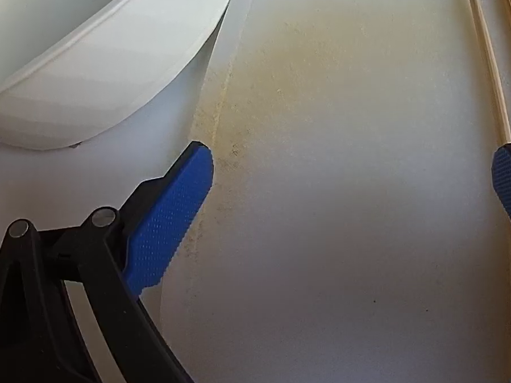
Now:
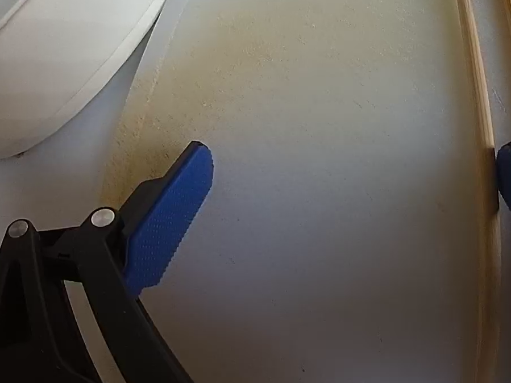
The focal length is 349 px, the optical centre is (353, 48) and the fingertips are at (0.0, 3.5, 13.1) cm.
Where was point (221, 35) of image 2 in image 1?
[285, 37]
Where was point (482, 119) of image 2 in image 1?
[502, 123]
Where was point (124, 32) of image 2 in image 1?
[198, 31]
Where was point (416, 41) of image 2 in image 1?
[444, 47]
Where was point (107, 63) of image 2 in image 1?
[181, 57]
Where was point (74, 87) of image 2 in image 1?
[153, 76]
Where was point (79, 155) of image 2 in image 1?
[148, 141]
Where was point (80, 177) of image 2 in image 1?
[152, 159]
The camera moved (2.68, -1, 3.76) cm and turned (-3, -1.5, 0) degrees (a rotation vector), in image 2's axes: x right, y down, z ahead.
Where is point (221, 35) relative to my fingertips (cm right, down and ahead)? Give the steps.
Same point in image 1: (285, 37)
Lens distortion: too large to triangulate
Estimated depth ≈ 14.7 cm
Right of the camera ≈ -5.8 cm
Down from the camera ≈ -0.6 cm
Offset = (right, down, depth) - fingertips = (-5.8, -0.6, 14.7) - (0.0, 3.5, 13.1) = (-5.8, -4.1, 1.6) cm
Between the fingers? no
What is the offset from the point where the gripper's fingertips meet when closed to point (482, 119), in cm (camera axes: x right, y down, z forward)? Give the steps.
Same point in image 1: (502, 123)
Lens distortion: large, but it mostly cancels out here
Without the rotation = (502, 123) rotated by (3, 1.5, 0) degrees = (511, 105)
Parallax in x = 511 - 482 = 29 px
Pixels from centre = 511 - 353 = 158 px
Depth = (focal length · move right - pixels from centre · move ahead) / parallax = (349 · 2.68 - 158 · 3.76) / 29 = (935.32 - 594.08) / 29 = 341.24 / 29 = 11.8 cm
Right of the camera ≈ 4.7 cm
Down from the camera ≈ 2.6 cm
Offset = (right, down, depth) - fingertips = (4.7, 2.6, 11.8) - (0.0, 3.5, 13.1) = (4.7, -0.9, -1.3) cm
Between the fingers? maybe
